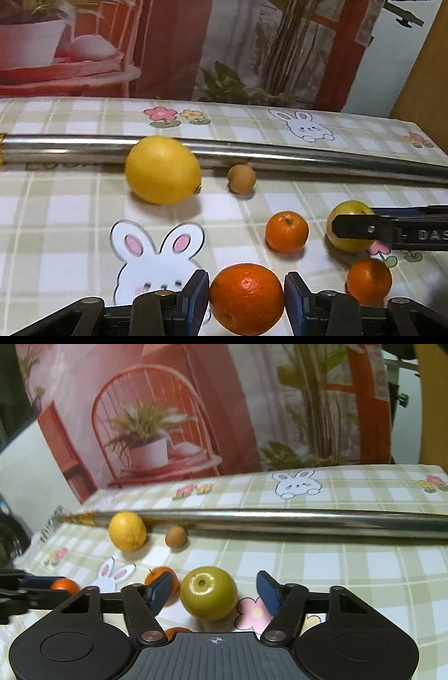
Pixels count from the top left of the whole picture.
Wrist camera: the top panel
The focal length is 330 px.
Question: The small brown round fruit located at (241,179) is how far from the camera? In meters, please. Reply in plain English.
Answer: The z-distance from the camera to the small brown round fruit located at (241,179) is 0.296 meters.

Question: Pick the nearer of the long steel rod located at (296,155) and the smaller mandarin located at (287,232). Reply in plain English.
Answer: Between the smaller mandarin located at (287,232) and the long steel rod located at (296,155), the nearer to the camera turns out to be the smaller mandarin.

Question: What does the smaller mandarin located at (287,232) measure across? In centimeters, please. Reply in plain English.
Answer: The real-world width of the smaller mandarin located at (287,232) is close to 3.6 centimeters.

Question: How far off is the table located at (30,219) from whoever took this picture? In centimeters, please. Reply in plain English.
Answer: In this image, the depth of the table located at (30,219) is roughly 21.9 centimeters.

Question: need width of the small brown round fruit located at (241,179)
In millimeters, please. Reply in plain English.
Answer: To fit around the small brown round fruit located at (241,179), the fingers should spread 26 millimeters.

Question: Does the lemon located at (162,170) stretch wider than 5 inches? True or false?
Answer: false

